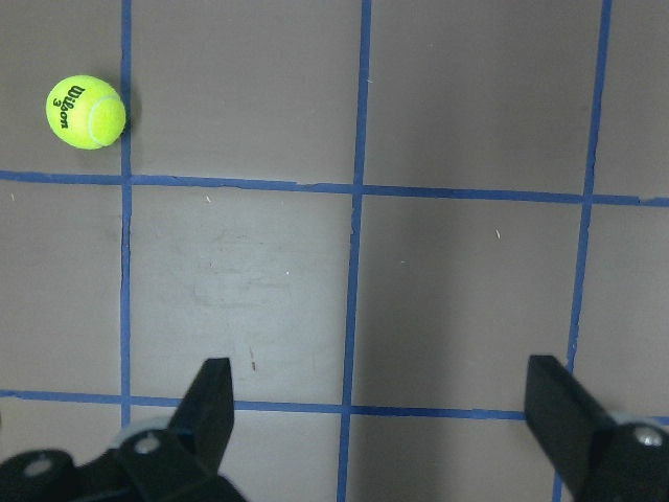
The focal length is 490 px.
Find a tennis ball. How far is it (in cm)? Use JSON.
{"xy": [85, 107], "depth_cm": 44.0}
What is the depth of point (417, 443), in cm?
53.5
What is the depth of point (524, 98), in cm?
49.7
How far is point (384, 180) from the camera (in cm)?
50.5
